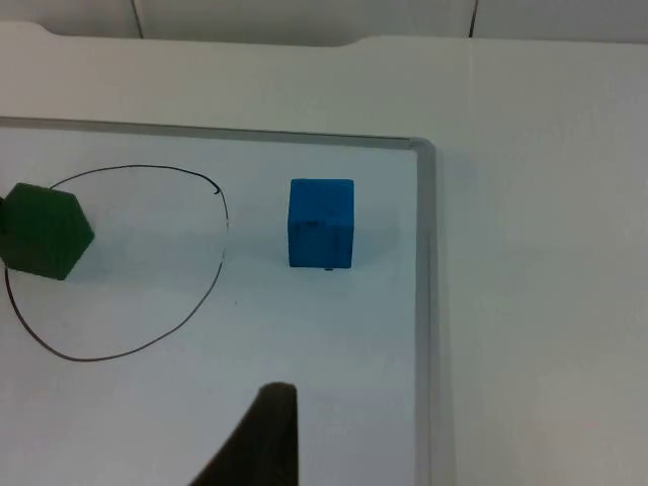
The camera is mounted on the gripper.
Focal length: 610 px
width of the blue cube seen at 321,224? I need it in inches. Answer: 1.9 in
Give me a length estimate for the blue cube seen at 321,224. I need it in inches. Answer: 2.7 in
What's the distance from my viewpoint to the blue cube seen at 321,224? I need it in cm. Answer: 45.3 cm
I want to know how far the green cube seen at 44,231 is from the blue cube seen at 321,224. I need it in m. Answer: 0.201 m
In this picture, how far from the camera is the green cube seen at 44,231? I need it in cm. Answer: 45.1 cm
